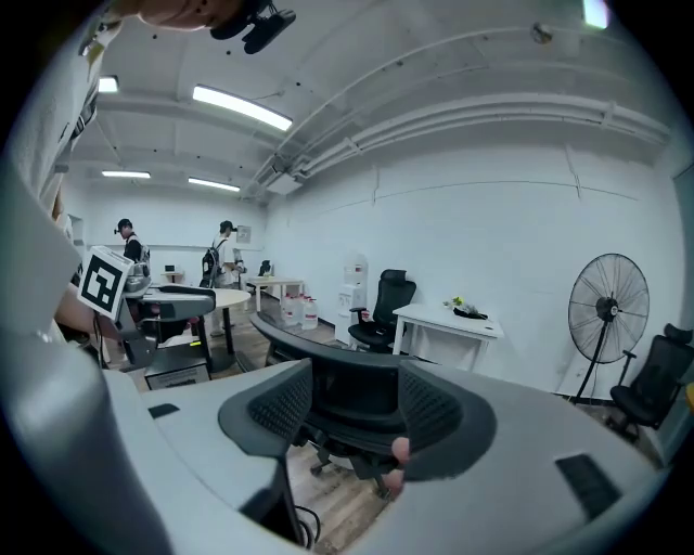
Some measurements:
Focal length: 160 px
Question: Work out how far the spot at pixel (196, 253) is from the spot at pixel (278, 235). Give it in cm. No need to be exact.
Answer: around 251 cm

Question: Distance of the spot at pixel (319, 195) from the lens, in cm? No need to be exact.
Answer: around 332 cm

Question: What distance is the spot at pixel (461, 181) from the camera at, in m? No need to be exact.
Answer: around 1.58 m

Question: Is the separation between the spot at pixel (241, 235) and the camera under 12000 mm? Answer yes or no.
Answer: yes

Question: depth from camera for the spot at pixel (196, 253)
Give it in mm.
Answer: around 3731 mm

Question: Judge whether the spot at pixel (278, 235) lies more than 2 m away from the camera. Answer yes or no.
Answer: yes

